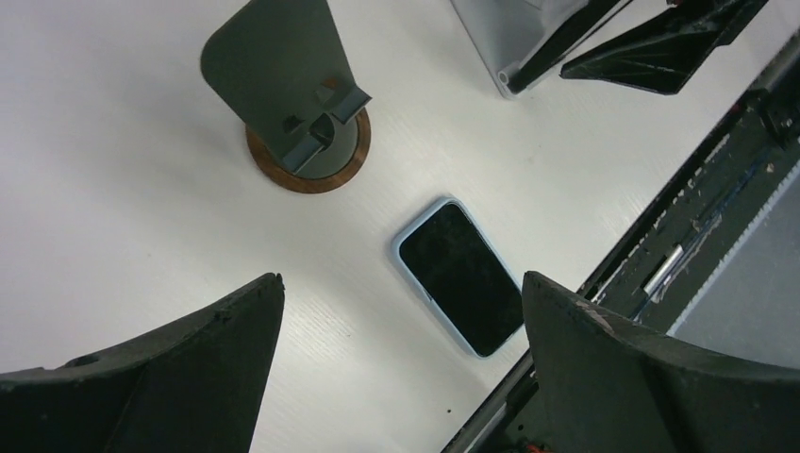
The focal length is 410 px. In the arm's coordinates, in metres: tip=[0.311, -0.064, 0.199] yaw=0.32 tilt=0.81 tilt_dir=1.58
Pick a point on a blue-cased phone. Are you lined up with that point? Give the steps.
Blue-cased phone: pixel (460, 276)
Going straight down, the gripper lands at: (332, 223)
Offset right in the image: about 0.111 m
Offset up in the image: about -0.050 m
Image right, in the arm's axes = (cos(yaw), sin(yaw)) = (cos(0.32), sin(0.32)) = (0.949, 0.315)
Image up, in the arm's axes = (-sin(yaw), cos(yaw)) = (-0.315, 0.949)
Move = offset right * image right + offset up * image up = 0.111 * (0.949, 0.315) + (-0.050) * (-0.315, 0.949) = (0.121, -0.012) m
Goal = tip + move = (0.311, -0.064) + (0.121, -0.012) = (0.432, -0.076) m
Length of the move = sqrt(0.121^2 + (-0.012)^2) = 0.122 m
Lined up (within 0.02 m)? 0.122 >= 0.02, so no
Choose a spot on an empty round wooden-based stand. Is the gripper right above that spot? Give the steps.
Empty round wooden-based stand: pixel (293, 105)
Going straight down, the gripper lands at: (332, 223)
Offset right in the image: about -0.030 m
Offset up in the image: about 0.077 m
Image right, in the arm's axes = (cos(yaw), sin(yaw)) = (cos(0.32), sin(0.32)) = (0.949, 0.315)
Image up, in the arm's axes = (-sin(yaw), cos(yaw)) = (-0.315, 0.949)
Move = offset right * image right + offset up * image up = -0.030 * (0.949, 0.315) + 0.077 * (-0.315, 0.949) = (-0.053, 0.064) m
Goal = tip + move = (0.311, -0.064) + (-0.053, 0.064) = (0.258, 0.000) m
Length of the move = sqrt((-0.053)^2 + 0.064^2) = 0.083 m
Lined up (within 0.02 m)? 0.083 >= 0.02, so no
